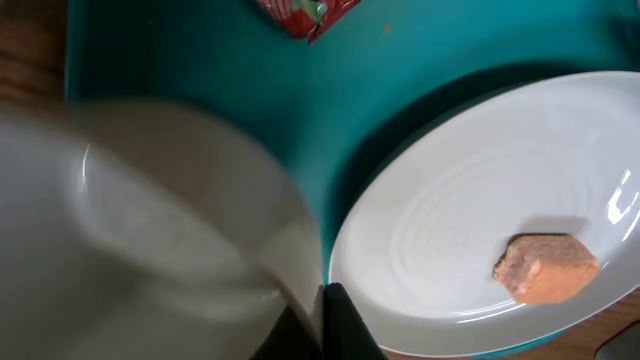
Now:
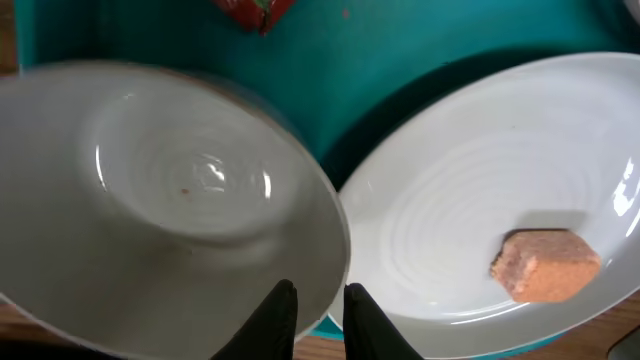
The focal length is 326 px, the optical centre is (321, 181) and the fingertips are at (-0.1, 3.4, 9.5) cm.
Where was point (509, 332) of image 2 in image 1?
[509, 331]
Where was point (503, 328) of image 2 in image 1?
[504, 327]
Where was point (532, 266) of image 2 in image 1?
[536, 269]
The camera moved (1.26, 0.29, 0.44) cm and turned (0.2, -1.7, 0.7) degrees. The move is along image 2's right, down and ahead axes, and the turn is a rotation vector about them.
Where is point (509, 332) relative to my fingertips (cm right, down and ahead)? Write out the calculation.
Match in image 1: (509, 331)
Lens distortion: small
Without the rotation = (509, 331) rotated by (-0.2, 1.7, -0.7) degrees = (524, 333)
Shift in x = 524 - 509 = 15 px
Pixels from centre = 524 - 321 = 203 px
Depth = (focal length * move right - pixels from centre * move ahead) / shift = (326 * 1.26 - 203 * 0.44) / 15 = (410.76 - 89.32) / 15 = 321.44 / 15 = 21.4 cm
Right of the camera ~ 12.5 cm
Down from the camera ~ 10.1 cm
From the fingertips = (right, down, depth) - fingertips = (12.5, 10.1, 21.4) - (-0.1, 3.4, 9.5) = (12.6, 6.7, 11.9) cm
Between the fingers? no
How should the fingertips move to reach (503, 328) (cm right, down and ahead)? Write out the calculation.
Match in image 1: (504, 327)
Lens distortion: small
Without the rotation = (504, 327) rotated by (-0.2, 1.7, -0.7) degrees = (519, 329)
Shift in x = 519 - 503 = 16 px
Pixels from centre = 519 - 321 = 198 px
Depth = (focal length * move right - pixels from centre * move ahead) / shift = (326 * 1.26 - 198 * 0.44) / 16 = (410.76 - 87.12) / 16 = 323.64 / 16 = 20.2 cm
Right of the camera ~ 11.5 cm
Down from the camera ~ 9.2 cm
From the fingertips = (right, down, depth) - fingertips = (11.5, 9.2, 20.2) - (-0.1, 3.4, 9.5) = (11.6, 5.8, 10.7) cm
Between the fingers? no
